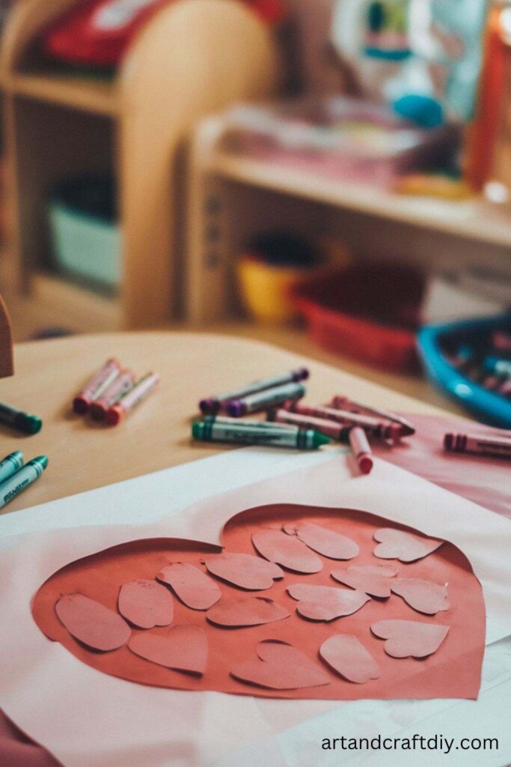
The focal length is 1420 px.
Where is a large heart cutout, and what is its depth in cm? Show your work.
Pixel: (283, 631)
Endpoints: (32, 603), (482, 621)
Size in pixels = √((482 − 32)² + (621 − 603)²) = 450 px
True size ≈ 24.0 cm
Depth = focal length × true size ÷ size in pixels = 1420 × 24.0 ÷ 450 = 75.7 cm
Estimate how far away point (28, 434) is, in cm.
91.0
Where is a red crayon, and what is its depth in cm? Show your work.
Pixel: (353, 420)
Endpoints: (290, 404), (404, 434)
Size in pixels = √((404 − 290)² + (434 − 404)²) = 118 px
True size ≈ 7.7 cm
Depth = focal length × true size ÷ size in pixels = 1420 × 7.7 ÷ 118 = 92.7 cm
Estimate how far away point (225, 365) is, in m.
1.035
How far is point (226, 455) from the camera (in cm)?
89.9
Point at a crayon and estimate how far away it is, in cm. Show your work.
Pixel: (259, 435)
Endpoints: (191, 430), (329, 441)
Size in pixels = √((329 − 191)² + (441 − 430)²) = 138 px
True size ≈ 8.9 cm
Depth = focal length × true size ÷ size in pixels = 1420 × 8.9 ÷ 138 = 91.6 cm
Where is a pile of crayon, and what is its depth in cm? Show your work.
Pixel: (295, 419)
Endpoints: (200, 410), (414, 431)
Size in pixels = √((414 − 200)² + (431 − 410)²) = 215 px
True size ≈ 14.1 cm
Depth = focal length × true size ÷ size in pixels = 1420 × 14.1 ÷ 215 = 93.1 cm
